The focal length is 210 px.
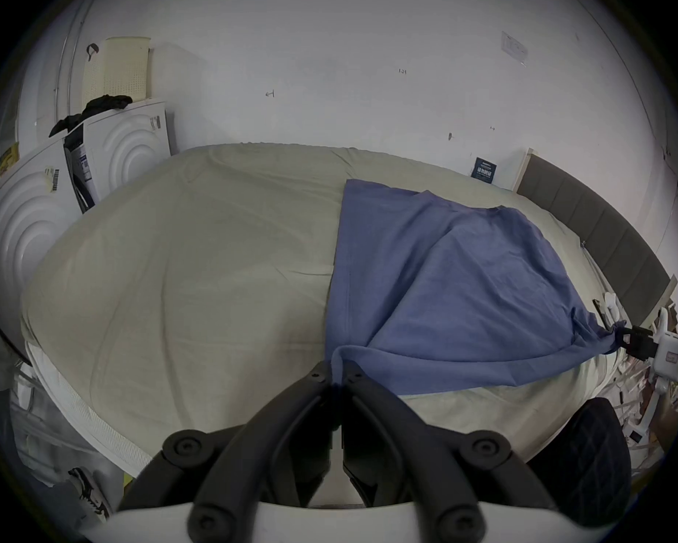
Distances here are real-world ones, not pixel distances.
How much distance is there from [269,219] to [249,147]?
68.8cm

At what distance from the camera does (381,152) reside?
95.5 cm

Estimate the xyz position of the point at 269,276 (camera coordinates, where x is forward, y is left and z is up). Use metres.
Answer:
(0.233, 0.080, -0.006)

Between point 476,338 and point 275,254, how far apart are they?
0.884 feet

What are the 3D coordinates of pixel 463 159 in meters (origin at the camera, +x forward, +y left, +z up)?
(0.977, -0.738, 0.665)

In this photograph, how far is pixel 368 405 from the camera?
0.07m

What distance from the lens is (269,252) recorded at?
0.26m

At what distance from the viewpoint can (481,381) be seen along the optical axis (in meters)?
0.16

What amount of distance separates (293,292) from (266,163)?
505 millimetres

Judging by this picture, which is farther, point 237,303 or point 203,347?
point 237,303

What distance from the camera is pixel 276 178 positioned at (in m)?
0.46

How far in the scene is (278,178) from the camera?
1.506 feet

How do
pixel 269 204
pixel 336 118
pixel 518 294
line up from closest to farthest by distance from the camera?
pixel 518 294 → pixel 269 204 → pixel 336 118

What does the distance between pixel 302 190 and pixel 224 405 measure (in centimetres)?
39.8

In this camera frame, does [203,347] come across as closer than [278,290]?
Yes

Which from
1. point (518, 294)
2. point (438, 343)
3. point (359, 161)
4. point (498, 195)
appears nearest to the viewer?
point (438, 343)

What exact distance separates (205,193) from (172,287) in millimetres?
276

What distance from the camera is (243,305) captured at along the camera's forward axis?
201 millimetres

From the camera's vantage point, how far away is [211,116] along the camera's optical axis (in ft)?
2.61

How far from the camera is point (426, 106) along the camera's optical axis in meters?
0.80

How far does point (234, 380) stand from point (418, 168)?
35.77 inches

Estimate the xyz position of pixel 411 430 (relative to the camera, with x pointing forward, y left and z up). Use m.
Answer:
(0.051, -0.023, -0.051)

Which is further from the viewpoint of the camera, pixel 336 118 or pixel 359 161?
pixel 336 118
